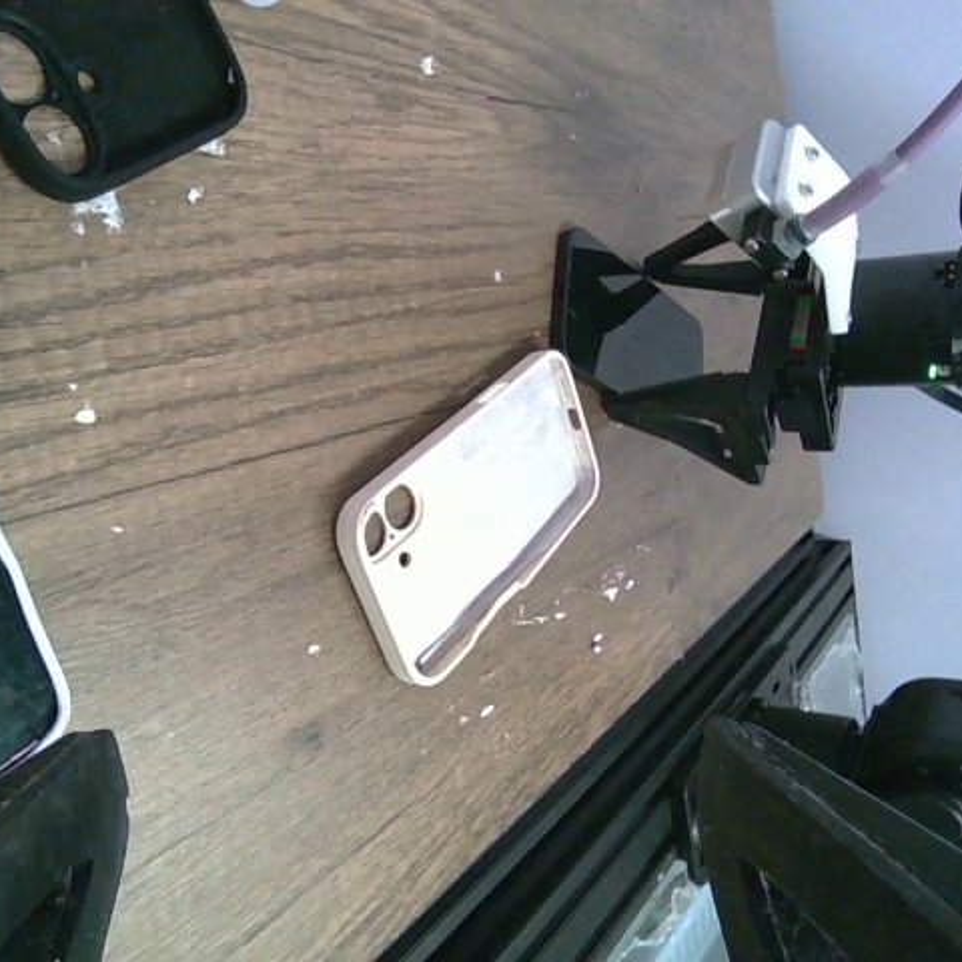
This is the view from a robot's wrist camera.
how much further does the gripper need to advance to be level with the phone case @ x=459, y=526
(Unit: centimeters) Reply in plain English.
The fingertips would come level with the phone case @ x=459, y=526 after a forward move of 19.7 cm.

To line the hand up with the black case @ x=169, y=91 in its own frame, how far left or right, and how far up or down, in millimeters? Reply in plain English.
The sideways and vertical offset from the gripper's axis to the black case @ x=169, y=91 is 66 mm to the left and 80 mm up.

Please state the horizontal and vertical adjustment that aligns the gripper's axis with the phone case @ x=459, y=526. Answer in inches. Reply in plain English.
The alignment correction needed for the phone case @ x=459, y=526 in gripper coordinates is 0.8 in to the right and 2.7 in down.

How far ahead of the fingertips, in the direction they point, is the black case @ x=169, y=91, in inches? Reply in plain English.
For the fingertips to be even with the black case @ x=169, y=91, the arm must advance 6.6 in.

